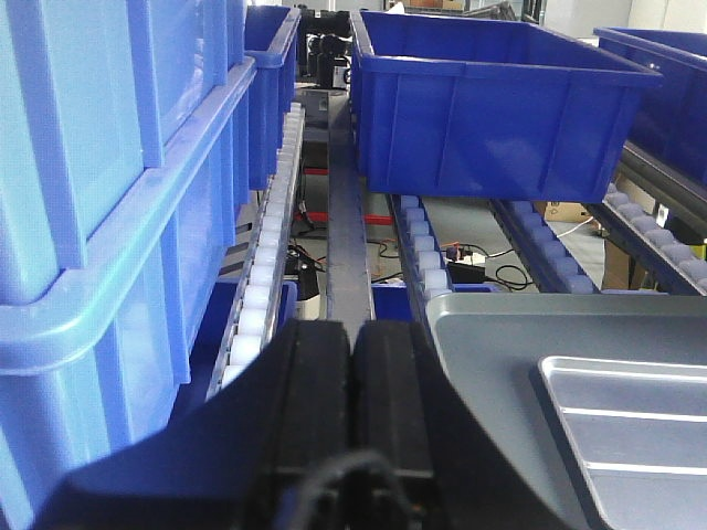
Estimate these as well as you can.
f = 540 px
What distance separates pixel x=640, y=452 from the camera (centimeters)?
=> 33.3 centimeters
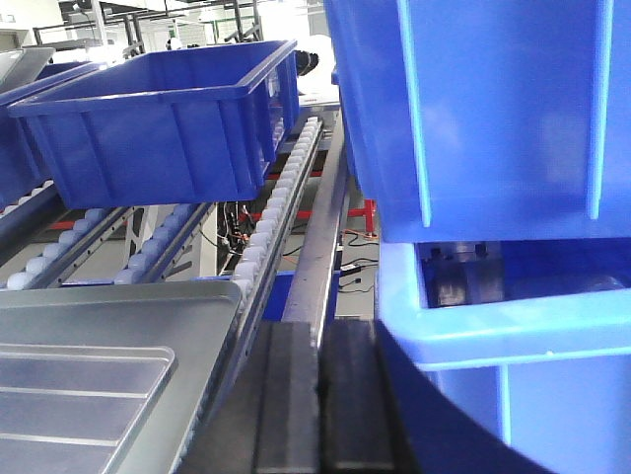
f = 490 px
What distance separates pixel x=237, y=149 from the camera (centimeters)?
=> 67.1 centimeters
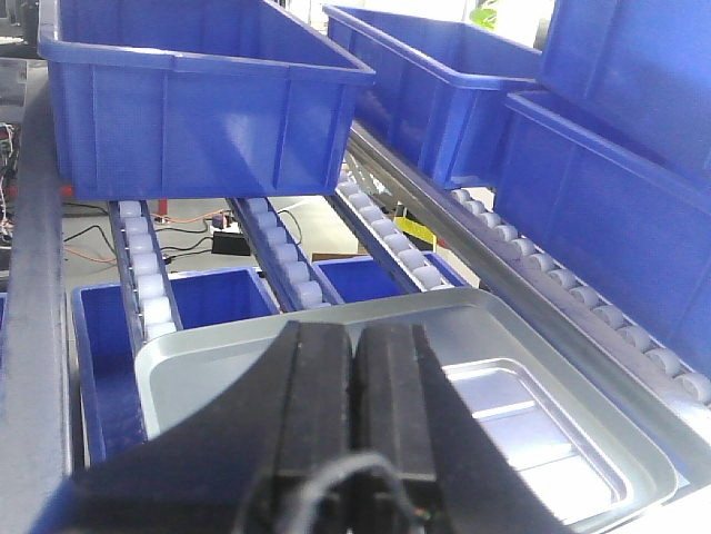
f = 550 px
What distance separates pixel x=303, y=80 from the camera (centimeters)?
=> 60.2 centimeters
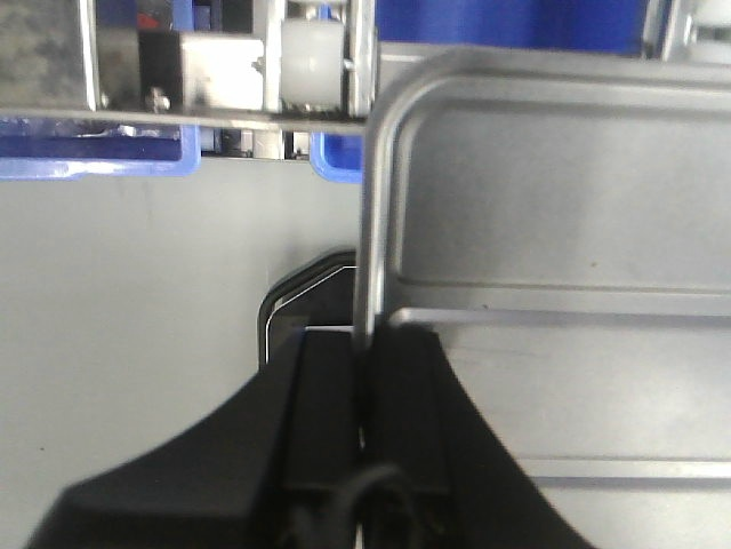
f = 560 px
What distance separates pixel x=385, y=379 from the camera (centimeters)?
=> 9.6 centimeters
